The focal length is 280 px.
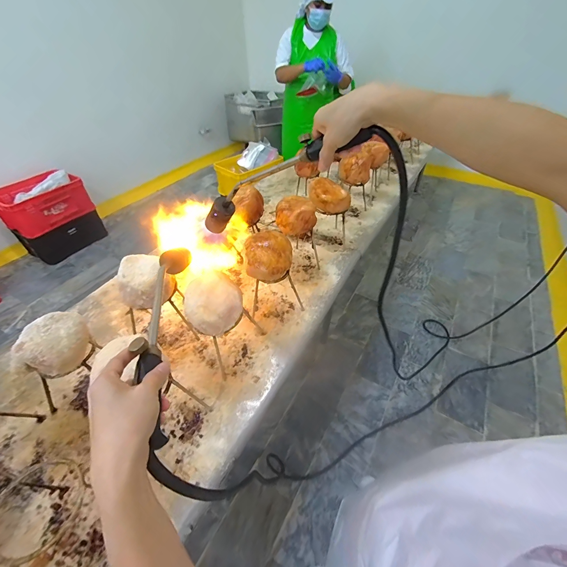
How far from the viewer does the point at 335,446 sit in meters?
1.26

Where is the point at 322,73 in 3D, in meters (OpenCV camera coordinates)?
(0.268, -1.448, 1.910)

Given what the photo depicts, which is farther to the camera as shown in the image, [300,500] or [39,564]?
[300,500]

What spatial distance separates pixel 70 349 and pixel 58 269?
223.8cm

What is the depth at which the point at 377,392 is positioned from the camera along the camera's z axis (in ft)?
4.75

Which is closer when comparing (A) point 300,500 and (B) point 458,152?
(B) point 458,152

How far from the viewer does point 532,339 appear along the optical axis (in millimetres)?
1714

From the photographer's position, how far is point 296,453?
1.24 m

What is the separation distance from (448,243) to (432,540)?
2737 millimetres

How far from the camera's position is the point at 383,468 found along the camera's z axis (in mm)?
1165

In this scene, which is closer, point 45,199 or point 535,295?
point 535,295

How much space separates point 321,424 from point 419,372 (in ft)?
2.13

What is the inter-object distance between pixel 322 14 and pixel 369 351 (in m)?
2.35

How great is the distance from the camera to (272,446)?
123.6 centimetres

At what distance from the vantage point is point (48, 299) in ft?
6.77

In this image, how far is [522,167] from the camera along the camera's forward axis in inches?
10.27

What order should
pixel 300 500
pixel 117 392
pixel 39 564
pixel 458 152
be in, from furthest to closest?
pixel 300 500 → pixel 39 564 → pixel 458 152 → pixel 117 392

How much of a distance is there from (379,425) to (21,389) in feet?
4.41

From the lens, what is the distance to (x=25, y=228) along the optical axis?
2.13 m

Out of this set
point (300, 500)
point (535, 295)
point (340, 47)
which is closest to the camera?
point (300, 500)

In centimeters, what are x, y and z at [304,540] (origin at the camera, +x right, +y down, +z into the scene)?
(7.7, 95.3, 102.5)

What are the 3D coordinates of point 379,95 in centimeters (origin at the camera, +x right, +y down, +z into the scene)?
(9.9, -19.4, 28.5)

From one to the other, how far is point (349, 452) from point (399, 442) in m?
0.23
